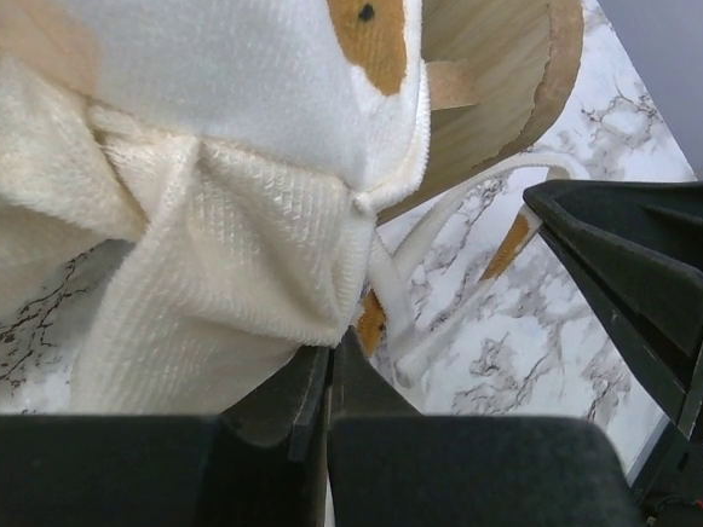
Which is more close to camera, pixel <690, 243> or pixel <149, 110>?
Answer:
pixel <149, 110>
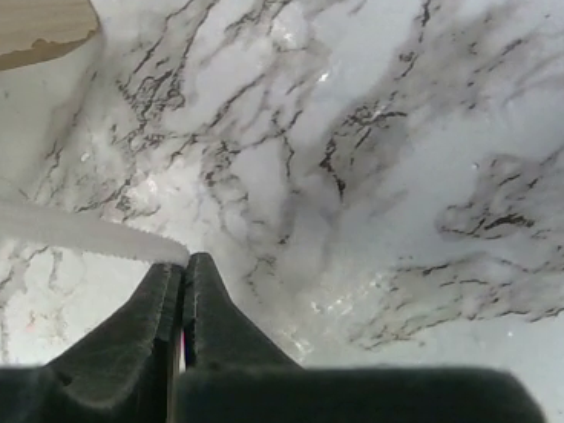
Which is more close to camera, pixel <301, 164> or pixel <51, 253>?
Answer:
pixel <301, 164>
